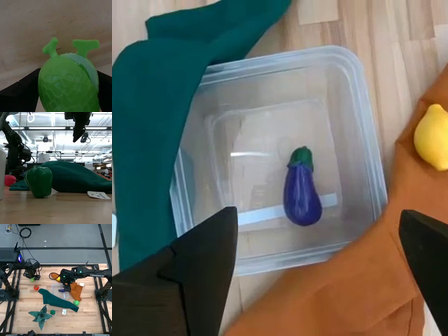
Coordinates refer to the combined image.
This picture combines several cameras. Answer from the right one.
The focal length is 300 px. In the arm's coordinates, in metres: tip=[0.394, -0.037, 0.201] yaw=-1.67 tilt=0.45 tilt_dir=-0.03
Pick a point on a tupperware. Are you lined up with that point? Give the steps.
Tupperware: at (365, 158)
Where the gripper would land: (305, 208)
Error right in the image ~ 0.050 m
Error up in the image ~ 0.042 m
Image right, in the arm's axes = (cos(yaw), sin(yaw)) = (cos(-1.67), sin(-1.67)) = (-0.099, -0.995)
Image up, in the arm's axes = (-sin(yaw), cos(yaw)) = (0.995, -0.099)
Move = error right * image right + error up * image up = 0.050 * (-0.099, -0.995) + 0.042 * (0.995, -0.099) = (0.037, -0.054) m
Goal = tip + move = (0.394, -0.037) + (0.037, -0.054) = (0.431, -0.091) m
Length of the move = sqrt(0.037**2 + (-0.054)**2) = 0.065 m
Lined up (within 0.02 m)? 0.065 >= 0.02, so no
